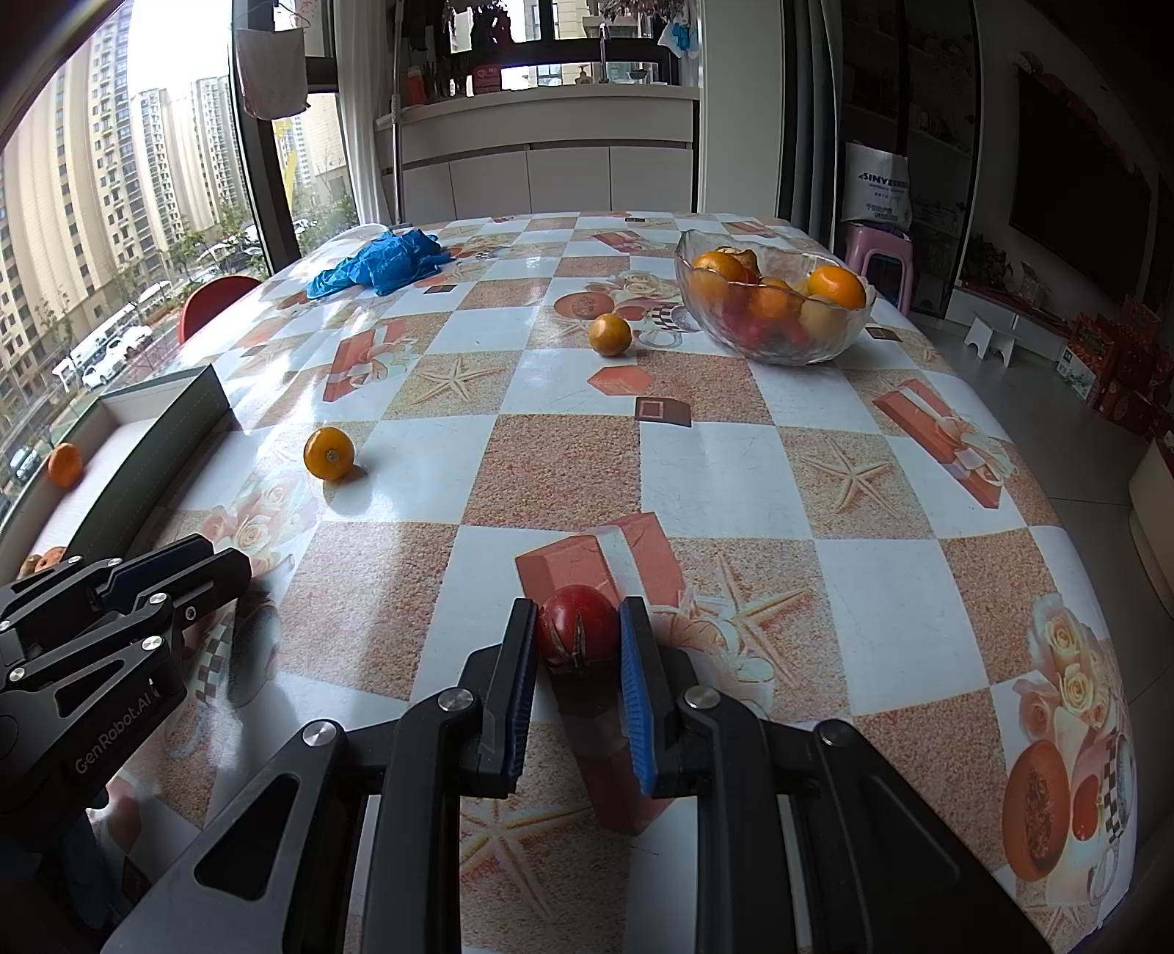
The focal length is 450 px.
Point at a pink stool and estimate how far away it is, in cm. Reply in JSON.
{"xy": [866, 243], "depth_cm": 115.6}
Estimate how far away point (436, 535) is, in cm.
15.6
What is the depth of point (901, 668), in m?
0.11
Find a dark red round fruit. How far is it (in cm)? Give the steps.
Position in the image: (577, 634)
Edges: (573, 584), (581, 669)
Apparent span = √((581 - 573)² + (669 - 584)²) = 85 px
True span ≈ 2.2 cm
Distance from the camera = focal length · true span / apparent span = 450 · 2.2 / 85 = 11.6 cm
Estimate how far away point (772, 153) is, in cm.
102.4
